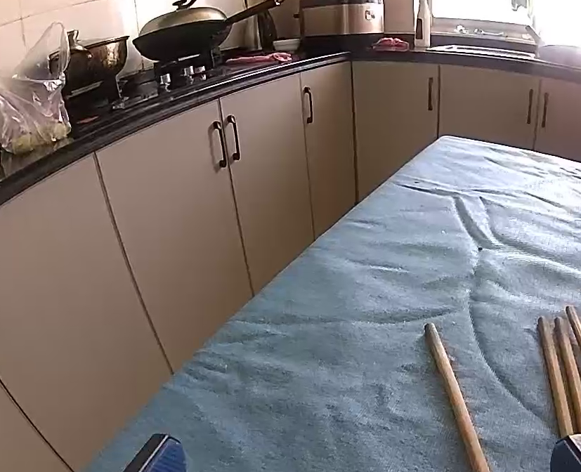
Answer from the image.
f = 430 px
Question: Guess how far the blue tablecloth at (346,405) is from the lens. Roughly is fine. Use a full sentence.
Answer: The z-distance from the camera to the blue tablecloth at (346,405) is 23 cm.

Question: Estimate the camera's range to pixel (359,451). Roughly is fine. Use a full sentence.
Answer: The distance from the camera to pixel (359,451) is 20 cm.

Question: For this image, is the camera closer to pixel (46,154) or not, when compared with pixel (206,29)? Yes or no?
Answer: Yes.

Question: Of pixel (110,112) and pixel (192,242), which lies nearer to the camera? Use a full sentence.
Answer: Of pixel (110,112) and pixel (192,242), the shallower in depth is pixel (110,112).

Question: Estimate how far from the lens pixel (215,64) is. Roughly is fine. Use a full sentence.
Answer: Pixel (215,64) sits 135 cm from the camera.

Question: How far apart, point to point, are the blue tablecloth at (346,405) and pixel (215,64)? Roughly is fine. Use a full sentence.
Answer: The blue tablecloth at (346,405) and pixel (215,64) sit about 134 cm from each other.

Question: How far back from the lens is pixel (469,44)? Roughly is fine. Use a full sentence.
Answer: By my estimate, pixel (469,44) is 177 cm from the camera.

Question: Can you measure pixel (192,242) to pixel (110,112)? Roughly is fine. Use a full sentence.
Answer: The segment joining pixel (192,242) and pixel (110,112) has a length of 40 cm.

